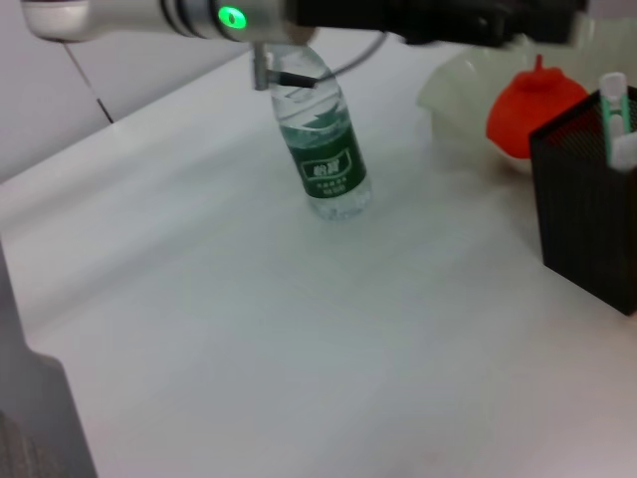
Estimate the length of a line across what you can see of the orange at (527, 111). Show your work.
Actual span ≈ 7.6 cm
Endpoints: (496, 145), (562, 73)
Span in pixels = √((562 − 496)² + (145 − 73)²) = 98 px
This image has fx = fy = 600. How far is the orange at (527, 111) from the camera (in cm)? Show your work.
Distance from the camera = focal length × actual span ÷ span in pixels = 600 × 7.6 ÷ 98 = 46.5 cm
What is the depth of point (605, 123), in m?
0.38
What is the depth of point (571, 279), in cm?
41.2
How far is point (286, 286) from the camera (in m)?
0.50
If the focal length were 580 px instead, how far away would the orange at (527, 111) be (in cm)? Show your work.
Distance from the camera = focal length × actual span ÷ span in pixels = 580 × 7.6 ÷ 98 = 45.0 cm
